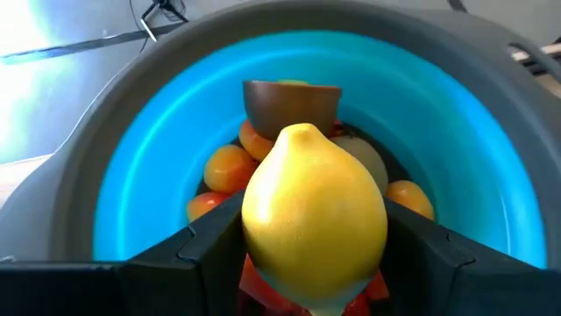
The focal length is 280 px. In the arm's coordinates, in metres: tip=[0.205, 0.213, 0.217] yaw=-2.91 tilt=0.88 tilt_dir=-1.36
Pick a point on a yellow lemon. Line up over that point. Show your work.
Yellow lemon: at (313, 219)
Where the gripper would land: (308, 209)
Error right in the picture ≈ -0.004 m
Error up in the picture ≈ -0.017 m
Picture right, in the arm's axes = (cos(yaw), sin(yaw)) = (cos(-2.91), sin(-2.91)) = (-0.973, -0.230)
Picture up, in the arm's axes = (-sin(yaw), cos(yaw)) = (0.230, -0.973)
Move = error right × picture right + error up × picture up = -0.004 × (-0.973, -0.230) + (-0.017) × (0.230, -0.973) = (0.000, 0.017) m
New position = tip + move = (0.205, 0.213) + (0.000, 0.017) = (0.205, 0.230) m
Distance to move = √(0.000² + 0.017²) = 0.017 m
Lined up already (within 0.02 m)? 0.017 < 0.02, so yes
